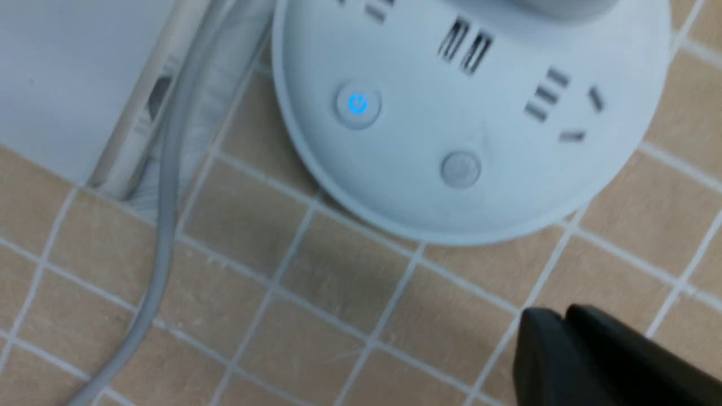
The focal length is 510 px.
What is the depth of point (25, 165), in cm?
22.2
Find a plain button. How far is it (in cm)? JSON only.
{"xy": [461, 168], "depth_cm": 17.6}
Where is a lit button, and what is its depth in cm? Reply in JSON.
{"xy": [358, 105], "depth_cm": 17.5}
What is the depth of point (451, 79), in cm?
17.3
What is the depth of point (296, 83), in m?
0.18
